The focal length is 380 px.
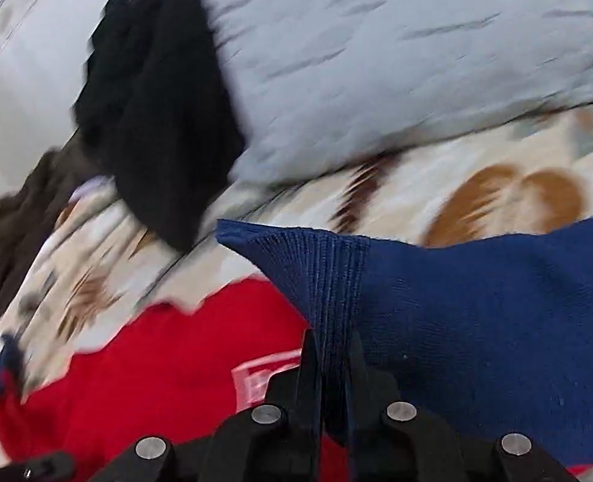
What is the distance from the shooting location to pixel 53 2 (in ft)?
1.92

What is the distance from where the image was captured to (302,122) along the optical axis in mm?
332

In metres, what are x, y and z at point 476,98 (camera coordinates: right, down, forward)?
(0.157, -0.127, 0.287)

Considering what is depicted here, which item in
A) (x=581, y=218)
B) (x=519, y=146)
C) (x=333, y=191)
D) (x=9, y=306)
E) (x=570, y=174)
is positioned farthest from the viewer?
(x=9, y=306)

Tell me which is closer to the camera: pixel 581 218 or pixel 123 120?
pixel 581 218

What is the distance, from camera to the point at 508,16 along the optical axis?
0.25m

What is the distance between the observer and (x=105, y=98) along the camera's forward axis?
1.420 ft

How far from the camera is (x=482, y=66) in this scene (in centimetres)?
27.2

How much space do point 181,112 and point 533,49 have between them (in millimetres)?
346

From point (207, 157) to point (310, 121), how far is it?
0.13m

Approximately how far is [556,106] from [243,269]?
0.33 metres

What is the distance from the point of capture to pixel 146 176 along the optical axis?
1.308 feet

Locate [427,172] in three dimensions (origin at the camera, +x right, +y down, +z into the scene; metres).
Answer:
(0.113, -0.060, 0.309)

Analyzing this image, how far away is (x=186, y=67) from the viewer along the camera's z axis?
358mm

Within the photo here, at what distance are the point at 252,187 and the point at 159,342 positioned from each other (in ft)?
0.69

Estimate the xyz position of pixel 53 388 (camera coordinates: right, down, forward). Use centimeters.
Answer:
(-26.6, 15.7, 32.1)

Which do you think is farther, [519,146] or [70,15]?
[70,15]

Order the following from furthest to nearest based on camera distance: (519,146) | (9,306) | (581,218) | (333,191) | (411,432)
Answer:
(9,306) → (333,191) → (519,146) → (581,218) → (411,432)

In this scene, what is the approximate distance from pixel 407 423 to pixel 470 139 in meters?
0.30

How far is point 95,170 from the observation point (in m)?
0.57

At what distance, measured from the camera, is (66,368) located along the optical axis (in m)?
0.35

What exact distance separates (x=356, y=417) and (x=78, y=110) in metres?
0.62

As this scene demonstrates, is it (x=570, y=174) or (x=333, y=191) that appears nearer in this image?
(x=570, y=174)
